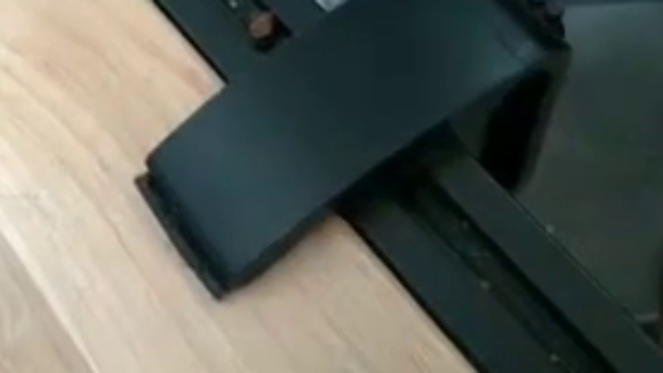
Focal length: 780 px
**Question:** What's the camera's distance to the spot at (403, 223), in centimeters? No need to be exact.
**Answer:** Roughly 11 cm from the viewpoint.

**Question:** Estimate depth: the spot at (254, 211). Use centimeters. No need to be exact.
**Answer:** 11 cm, roughly.

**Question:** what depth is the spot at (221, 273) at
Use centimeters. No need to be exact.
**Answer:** 11 cm.

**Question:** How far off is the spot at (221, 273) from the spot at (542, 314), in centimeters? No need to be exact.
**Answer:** Somewhere around 4 cm.

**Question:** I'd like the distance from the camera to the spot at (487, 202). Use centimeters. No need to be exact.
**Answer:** The spot at (487, 202) sits about 11 cm away.

